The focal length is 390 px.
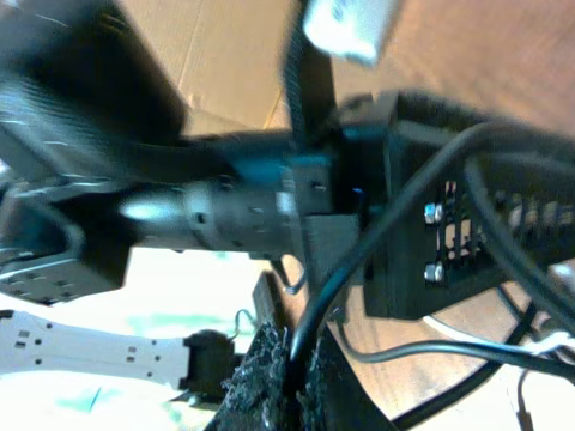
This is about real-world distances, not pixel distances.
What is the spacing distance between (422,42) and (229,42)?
1.602 ft

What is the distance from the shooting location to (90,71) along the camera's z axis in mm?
118

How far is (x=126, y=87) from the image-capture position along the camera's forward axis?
129 millimetres

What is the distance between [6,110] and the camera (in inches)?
4.56

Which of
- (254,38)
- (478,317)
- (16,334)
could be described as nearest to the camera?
(478,317)

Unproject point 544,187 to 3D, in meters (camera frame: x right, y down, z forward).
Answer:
(0.075, -0.008, 0.114)

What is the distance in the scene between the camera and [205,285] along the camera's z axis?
1.169 metres

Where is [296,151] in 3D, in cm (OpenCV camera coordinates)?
(0.3, -2.0, 12.4)

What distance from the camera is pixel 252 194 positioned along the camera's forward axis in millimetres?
152

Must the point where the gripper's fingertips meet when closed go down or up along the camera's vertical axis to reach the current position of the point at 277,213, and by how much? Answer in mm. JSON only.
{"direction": "up", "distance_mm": 35}

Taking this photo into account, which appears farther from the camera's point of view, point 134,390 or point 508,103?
point 134,390

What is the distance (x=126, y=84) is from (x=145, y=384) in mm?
379

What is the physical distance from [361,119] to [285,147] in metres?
0.031

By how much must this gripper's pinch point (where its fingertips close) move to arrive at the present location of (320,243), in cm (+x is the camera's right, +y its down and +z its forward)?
(1.3, -2.6, 2.7)

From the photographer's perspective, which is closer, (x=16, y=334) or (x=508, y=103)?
(x=508, y=103)

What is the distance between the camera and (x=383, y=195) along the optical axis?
0.123 m

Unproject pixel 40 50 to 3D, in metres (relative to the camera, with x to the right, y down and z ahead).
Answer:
(-0.070, -0.047, 0.107)

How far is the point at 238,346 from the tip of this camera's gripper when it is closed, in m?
0.498

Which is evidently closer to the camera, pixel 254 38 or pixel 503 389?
pixel 503 389

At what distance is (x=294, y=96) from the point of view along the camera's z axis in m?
0.126

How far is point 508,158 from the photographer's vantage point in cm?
11.3

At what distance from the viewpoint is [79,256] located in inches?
6.52

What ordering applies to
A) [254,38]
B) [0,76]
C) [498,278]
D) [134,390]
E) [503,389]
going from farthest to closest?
[254,38]
[134,390]
[503,389]
[498,278]
[0,76]

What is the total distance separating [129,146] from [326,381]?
0.105 m

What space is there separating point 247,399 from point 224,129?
883 millimetres

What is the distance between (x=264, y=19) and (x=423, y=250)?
31.86 inches

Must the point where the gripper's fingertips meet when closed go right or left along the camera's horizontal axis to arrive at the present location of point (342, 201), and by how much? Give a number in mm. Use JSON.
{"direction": "right", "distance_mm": 19}
